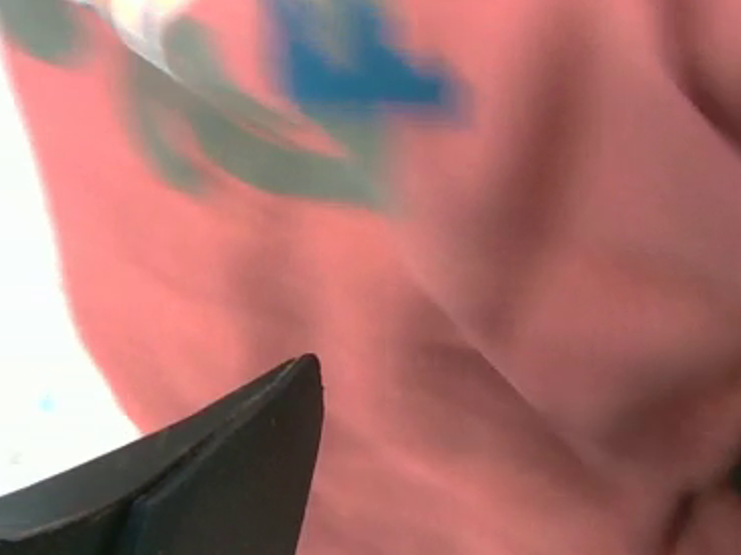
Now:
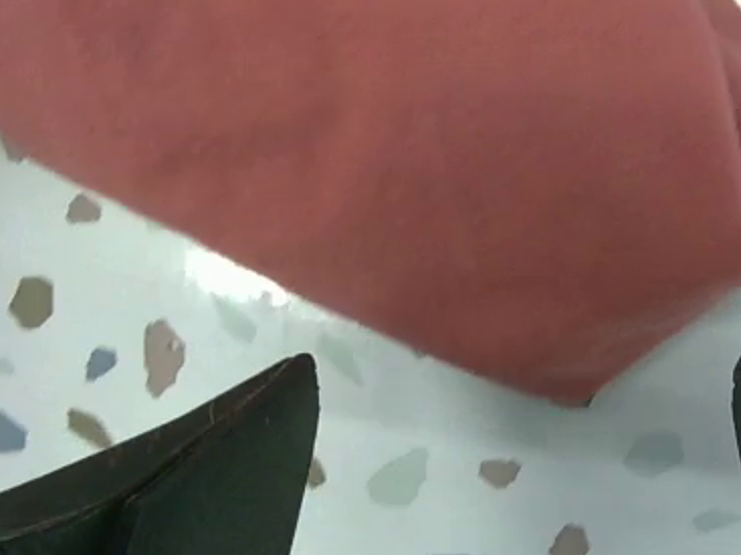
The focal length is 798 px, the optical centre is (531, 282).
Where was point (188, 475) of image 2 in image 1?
on the gripper
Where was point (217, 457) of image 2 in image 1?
on the gripper
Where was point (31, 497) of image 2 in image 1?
on the gripper
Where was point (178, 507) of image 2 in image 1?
on the gripper
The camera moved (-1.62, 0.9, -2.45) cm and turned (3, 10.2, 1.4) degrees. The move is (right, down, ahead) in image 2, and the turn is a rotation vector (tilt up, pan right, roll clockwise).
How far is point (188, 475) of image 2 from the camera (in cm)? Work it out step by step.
In image 1: it moves with the camera, so can't triangulate
Estimated depth ≈ 9.3 cm
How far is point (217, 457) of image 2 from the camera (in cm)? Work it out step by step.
In image 1: it moves with the camera, so can't triangulate
Estimated depth ≈ 10.1 cm
